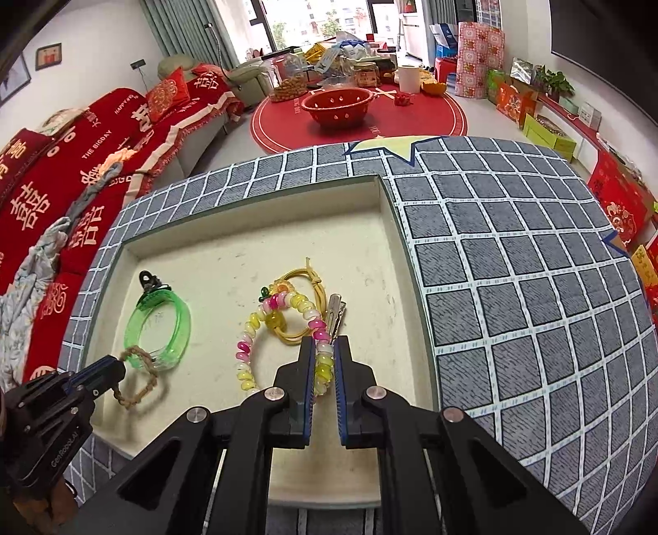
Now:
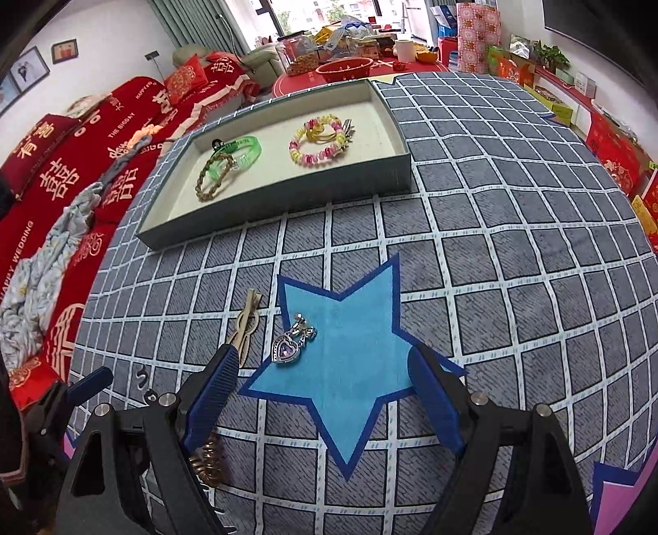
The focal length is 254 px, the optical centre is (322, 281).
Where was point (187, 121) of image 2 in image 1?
[161, 147]
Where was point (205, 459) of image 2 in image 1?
out of view
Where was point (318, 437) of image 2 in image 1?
out of view
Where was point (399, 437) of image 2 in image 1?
out of view
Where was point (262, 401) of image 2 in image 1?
out of view
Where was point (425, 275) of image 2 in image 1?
out of view
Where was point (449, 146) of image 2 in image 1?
[499, 365]
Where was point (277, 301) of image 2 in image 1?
out of view
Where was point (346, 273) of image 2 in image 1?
out of view
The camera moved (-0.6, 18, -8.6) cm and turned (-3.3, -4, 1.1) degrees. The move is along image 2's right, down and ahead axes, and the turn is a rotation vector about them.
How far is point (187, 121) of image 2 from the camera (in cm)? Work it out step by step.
In image 1: (161, 147)
Lens distortion: too large to triangulate
Depth by eye ≈ 106.6 cm
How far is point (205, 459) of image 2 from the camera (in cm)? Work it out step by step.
In image 1: out of view, so can't triangulate
Depth by eye ≈ 12.5 cm
